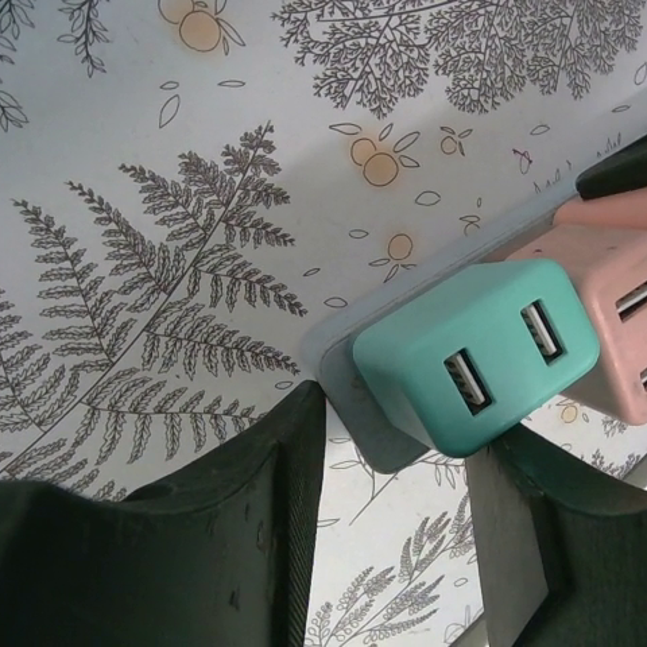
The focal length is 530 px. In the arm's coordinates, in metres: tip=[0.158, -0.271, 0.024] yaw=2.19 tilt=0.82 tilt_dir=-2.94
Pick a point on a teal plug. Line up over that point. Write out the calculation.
Teal plug: at (480, 353)
Spot straight below the gripper: (365, 374)
Error right in the picture ≈ -0.003 m
Error up in the picture ≈ 0.020 m
Picture right, in the arm's axes = (cos(yaw), sin(yaw)) = (cos(2.19), sin(2.19)) = (-0.580, 0.814)
Picture up, in the arm's axes = (-sin(yaw), cos(yaw)) = (-0.814, -0.580)
Move = error right · picture right + error up · picture up = -0.003 · (-0.580, 0.814) + 0.020 · (-0.814, -0.580) = (-0.015, -0.014) m
New position = tip + move = (0.158, -0.271) + (-0.015, -0.014) = (0.143, -0.285) m
Length of the move = √((-0.015)² + (-0.014)²) = 0.021 m
Lined up before moving (within 0.02 m)? 0.021 ≥ 0.02, so no
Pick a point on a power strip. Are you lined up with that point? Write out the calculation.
Power strip: at (339, 384)
Spot straight below the gripper: (365, 374)
Error right in the picture ≈ -0.017 m
Error up in the picture ≈ 0.005 m
Picture right, in the arm's axes = (cos(yaw), sin(yaw)) = (cos(2.19), sin(2.19)) = (-0.580, 0.814)
Picture up, in the arm's axes = (-sin(yaw), cos(yaw)) = (-0.814, -0.580)
Move = error right · picture right + error up · picture up = -0.017 · (-0.580, 0.814) + 0.005 · (-0.814, -0.580) = (0.006, -0.017) m
New position = tip + move = (0.158, -0.271) + (0.006, -0.017) = (0.164, -0.288) m
Length of the move = √(0.006² + (-0.017)²) = 0.018 m
Lined up (within 0.02 m)? 0.018 < 0.02, so yes
